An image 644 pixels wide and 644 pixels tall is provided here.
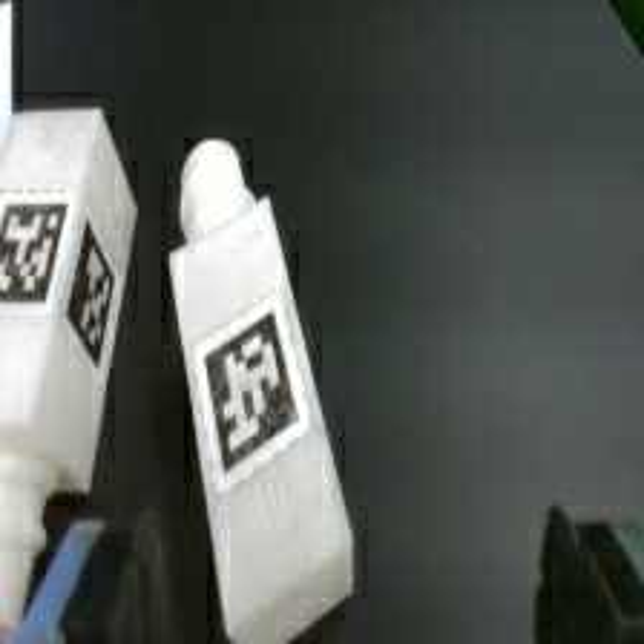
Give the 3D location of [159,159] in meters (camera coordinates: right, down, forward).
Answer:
(-0.066, -0.035, 0.181)

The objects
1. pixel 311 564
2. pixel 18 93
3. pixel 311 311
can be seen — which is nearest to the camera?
pixel 311 564

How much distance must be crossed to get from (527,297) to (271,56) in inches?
4.60

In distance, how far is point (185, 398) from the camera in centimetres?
14.9

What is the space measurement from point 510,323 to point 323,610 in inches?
3.17

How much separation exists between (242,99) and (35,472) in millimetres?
109

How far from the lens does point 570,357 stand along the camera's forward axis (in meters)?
0.146

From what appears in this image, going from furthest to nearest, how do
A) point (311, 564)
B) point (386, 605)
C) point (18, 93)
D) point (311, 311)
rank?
point (18, 93), point (311, 311), point (386, 605), point (311, 564)

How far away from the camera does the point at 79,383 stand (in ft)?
0.445

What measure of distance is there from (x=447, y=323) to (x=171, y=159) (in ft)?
0.367

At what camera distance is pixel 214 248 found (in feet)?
0.422

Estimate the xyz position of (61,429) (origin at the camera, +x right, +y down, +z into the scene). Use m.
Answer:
(-0.074, 0.018, 0.127)

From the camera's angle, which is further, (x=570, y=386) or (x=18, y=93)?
(x=18, y=93)

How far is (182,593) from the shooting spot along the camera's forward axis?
0.427 feet

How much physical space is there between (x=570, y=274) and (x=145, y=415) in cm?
14.5

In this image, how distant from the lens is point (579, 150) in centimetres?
17.2

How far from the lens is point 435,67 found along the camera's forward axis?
18.9cm

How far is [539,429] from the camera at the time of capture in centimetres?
14.0

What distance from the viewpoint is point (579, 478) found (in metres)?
0.134

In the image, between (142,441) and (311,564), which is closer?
(311,564)

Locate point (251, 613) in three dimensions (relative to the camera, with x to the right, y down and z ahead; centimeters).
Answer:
(-1.7, 3.8, 10.3)

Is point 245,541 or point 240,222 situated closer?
point 245,541
